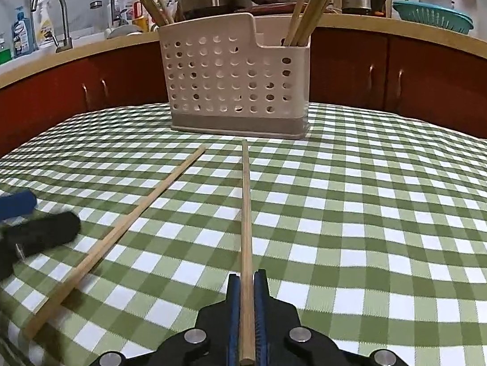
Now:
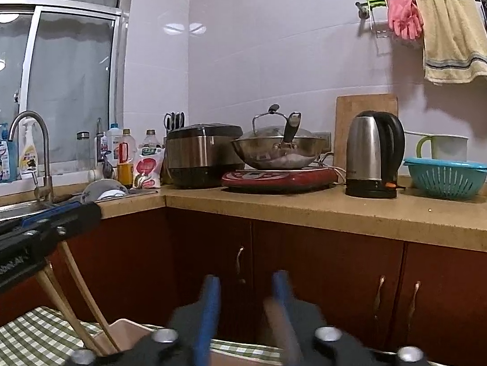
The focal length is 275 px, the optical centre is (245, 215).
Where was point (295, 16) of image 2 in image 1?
out of view
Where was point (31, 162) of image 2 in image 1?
[48, 34]
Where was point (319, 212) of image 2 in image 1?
hidden
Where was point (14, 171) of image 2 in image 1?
[31, 44]
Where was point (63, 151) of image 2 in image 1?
[78, 20]
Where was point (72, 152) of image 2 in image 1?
[87, 20]
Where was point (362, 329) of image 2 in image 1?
hidden
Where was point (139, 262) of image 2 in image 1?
[161, 83]
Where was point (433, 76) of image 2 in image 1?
out of view
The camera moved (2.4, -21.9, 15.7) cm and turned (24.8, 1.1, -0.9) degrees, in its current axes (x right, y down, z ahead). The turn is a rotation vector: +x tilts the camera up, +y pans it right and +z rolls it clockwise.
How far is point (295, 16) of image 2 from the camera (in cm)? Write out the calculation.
Match in image 1: out of view, so can't triangulate
Depth ≈ 102.3 cm
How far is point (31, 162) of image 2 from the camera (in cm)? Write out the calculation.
Match in image 1: (48, 34)
Lens distortion: too large to triangulate
Depth ≈ 96.7 cm
